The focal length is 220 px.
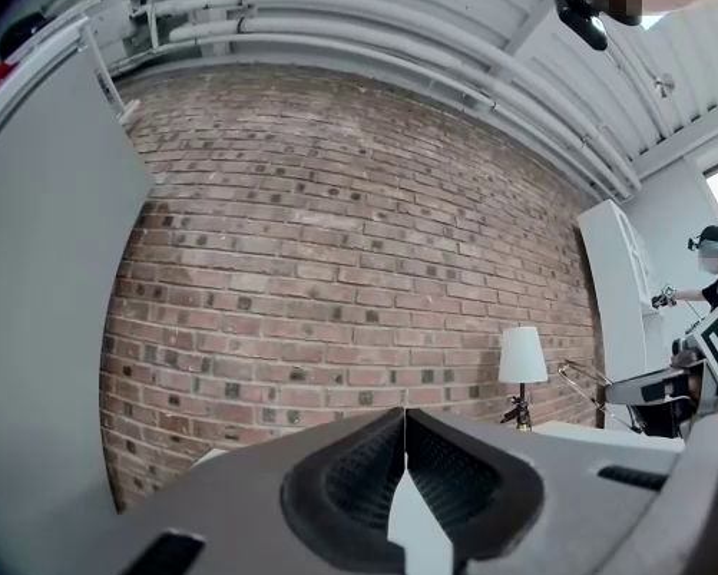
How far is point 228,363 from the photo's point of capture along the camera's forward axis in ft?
1.728

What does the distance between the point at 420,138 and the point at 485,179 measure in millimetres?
376

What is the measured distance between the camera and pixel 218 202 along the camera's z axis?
2.130 feet

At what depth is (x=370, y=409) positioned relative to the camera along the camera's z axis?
0.545m

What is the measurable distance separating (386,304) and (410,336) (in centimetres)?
12.1

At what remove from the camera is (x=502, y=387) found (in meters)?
0.618

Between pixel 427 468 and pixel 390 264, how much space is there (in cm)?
63.1

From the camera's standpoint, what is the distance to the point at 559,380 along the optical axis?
2.175 ft

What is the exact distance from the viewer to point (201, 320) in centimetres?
54.6

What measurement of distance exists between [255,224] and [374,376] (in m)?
0.575

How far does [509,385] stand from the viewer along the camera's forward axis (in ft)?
2.049

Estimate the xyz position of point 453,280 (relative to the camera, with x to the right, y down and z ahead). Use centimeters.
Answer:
(32.8, -2.9, 70.6)

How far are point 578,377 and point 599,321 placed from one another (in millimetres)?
492

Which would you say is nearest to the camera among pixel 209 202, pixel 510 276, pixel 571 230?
pixel 209 202

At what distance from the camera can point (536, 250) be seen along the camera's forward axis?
84.7cm

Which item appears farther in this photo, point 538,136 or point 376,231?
point 538,136

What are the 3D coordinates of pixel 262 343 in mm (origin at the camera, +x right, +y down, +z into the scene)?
(-259, 144, 557)

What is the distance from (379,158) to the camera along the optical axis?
31.89 inches

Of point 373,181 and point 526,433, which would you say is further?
point 373,181

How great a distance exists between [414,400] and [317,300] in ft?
1.337

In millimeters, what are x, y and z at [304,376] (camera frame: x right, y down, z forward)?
(-150, 232, 549)

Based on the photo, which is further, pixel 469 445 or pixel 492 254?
pixel 492 254

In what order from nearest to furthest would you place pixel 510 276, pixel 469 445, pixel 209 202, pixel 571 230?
pixel 469 445
pixel 209 202
pixel 510 276
pixel 571 230
